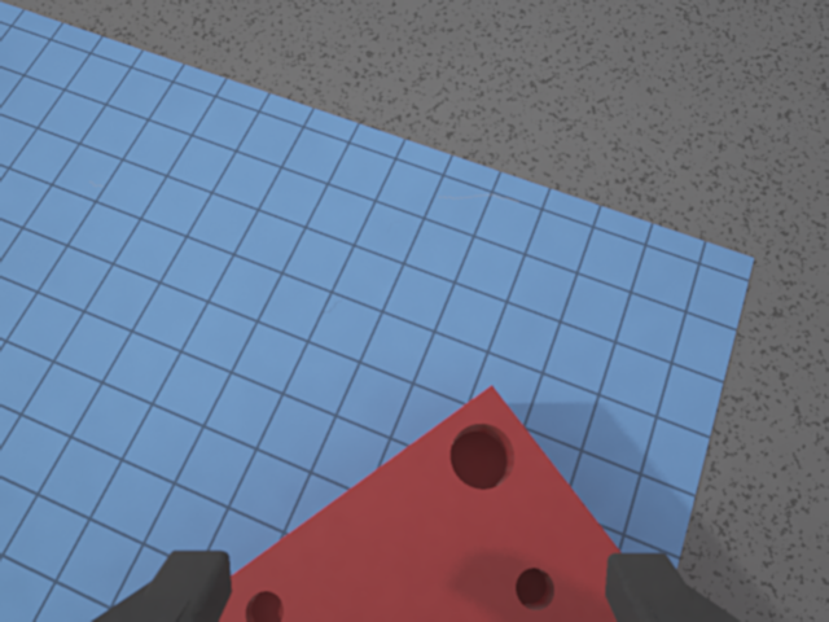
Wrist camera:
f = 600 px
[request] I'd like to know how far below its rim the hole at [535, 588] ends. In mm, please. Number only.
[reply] 11
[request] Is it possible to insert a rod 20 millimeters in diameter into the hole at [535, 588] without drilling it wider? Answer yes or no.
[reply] No
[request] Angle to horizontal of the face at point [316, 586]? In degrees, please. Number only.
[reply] 0
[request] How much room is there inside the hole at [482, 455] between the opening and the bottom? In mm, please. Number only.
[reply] 17
